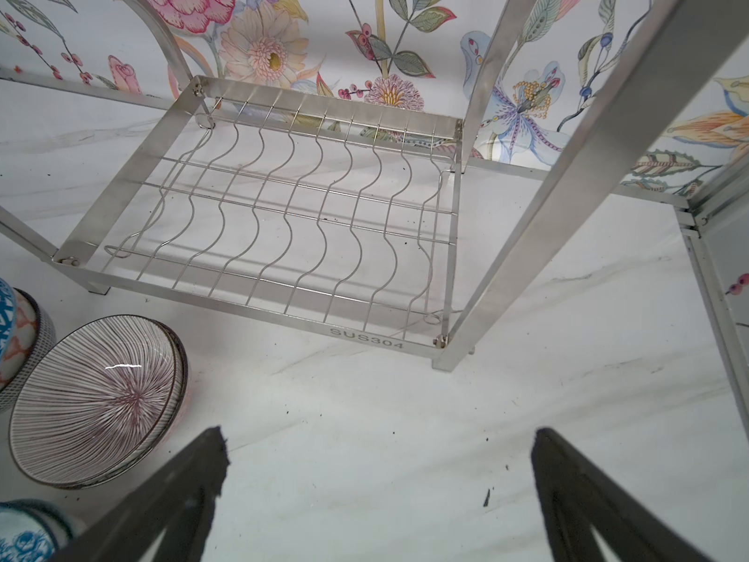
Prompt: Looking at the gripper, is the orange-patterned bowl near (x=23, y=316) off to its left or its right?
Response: Left, I think.

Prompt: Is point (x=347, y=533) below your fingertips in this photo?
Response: Yep.

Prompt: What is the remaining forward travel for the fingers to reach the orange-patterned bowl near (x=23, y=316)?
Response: Looks like 155 millimeters.

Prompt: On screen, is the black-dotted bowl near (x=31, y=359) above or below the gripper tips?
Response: The black-dotted bowl near (x=31, y=359) appears above the gripper tips in the camera image.

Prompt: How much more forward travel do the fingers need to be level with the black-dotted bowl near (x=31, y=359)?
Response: I'd say 140 millimeters.

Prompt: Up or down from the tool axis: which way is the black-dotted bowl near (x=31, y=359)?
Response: Move down.

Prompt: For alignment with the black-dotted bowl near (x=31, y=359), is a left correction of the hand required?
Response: Yep.

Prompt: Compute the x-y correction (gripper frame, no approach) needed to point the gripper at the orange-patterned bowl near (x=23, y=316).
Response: Shift 290 millimeters left and 65 millimeters down.

